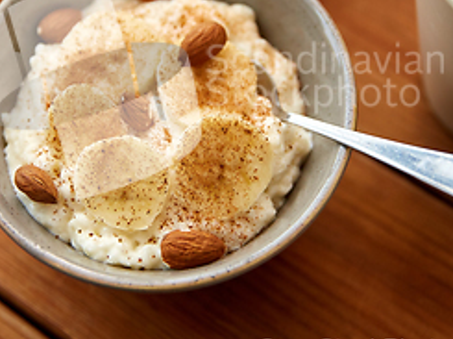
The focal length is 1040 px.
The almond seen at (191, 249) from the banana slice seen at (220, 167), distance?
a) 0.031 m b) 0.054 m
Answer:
a
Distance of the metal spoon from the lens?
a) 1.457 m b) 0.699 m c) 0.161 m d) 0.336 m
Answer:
d
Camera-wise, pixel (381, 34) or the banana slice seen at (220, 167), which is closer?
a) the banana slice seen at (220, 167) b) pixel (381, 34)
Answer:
a
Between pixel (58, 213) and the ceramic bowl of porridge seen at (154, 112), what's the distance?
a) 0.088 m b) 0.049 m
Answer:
b
